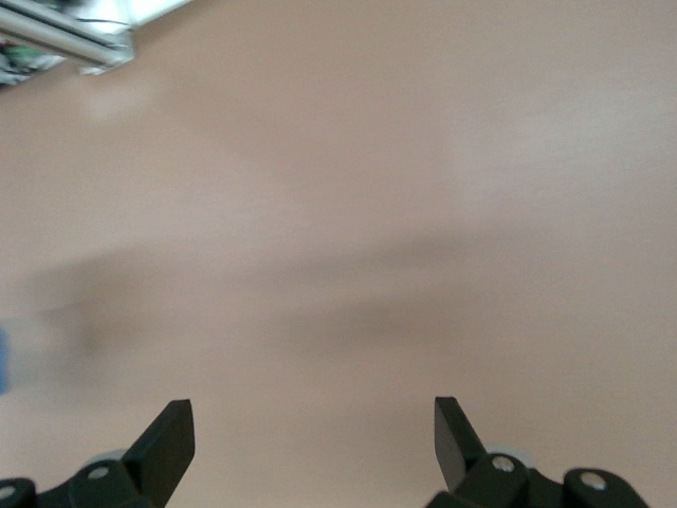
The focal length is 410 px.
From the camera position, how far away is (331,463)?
22.59 inches

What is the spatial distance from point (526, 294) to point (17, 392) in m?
0.965

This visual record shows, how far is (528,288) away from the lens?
0.450 metres

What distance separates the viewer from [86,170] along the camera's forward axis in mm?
666

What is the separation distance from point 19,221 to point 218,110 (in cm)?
48.2

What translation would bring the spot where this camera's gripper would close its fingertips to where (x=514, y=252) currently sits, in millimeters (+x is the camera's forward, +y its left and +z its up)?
(287, -202, 63)

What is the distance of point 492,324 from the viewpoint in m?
0.470

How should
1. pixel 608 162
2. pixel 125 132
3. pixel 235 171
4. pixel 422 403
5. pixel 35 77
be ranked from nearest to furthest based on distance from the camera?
pixel 608 162 < pixel 422 403 < pixel 235 171 < pixel 125 132 < pixel 35 77

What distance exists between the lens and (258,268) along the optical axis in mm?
573

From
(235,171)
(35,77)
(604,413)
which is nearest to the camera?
(604,413)

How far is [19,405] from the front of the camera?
32.53 inches

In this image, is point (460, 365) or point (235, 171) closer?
point (460, 365)

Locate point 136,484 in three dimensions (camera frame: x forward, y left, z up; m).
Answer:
(0.111, 0.056, -0.063)

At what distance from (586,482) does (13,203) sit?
36.95 inches

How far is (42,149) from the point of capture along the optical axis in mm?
697

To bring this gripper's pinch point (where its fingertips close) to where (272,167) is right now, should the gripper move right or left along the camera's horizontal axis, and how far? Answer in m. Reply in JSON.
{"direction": "left", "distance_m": 0.080}

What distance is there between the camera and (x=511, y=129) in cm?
43.4

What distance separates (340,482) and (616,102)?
0.570 m

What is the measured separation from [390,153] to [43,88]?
0.607m

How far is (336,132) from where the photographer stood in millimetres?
505

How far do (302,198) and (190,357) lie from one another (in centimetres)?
31.6

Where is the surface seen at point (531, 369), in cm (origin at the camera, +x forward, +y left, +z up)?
(46.2, -21.6, -13.0)

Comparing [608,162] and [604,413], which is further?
[604,413]

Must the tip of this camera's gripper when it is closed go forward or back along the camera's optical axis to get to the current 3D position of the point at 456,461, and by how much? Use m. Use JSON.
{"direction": "back", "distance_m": 0.044}

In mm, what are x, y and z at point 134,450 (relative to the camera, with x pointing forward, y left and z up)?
(114, 58, -55)

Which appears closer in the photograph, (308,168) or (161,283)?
(308,168)

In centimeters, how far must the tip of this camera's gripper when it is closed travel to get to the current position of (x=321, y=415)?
43.8
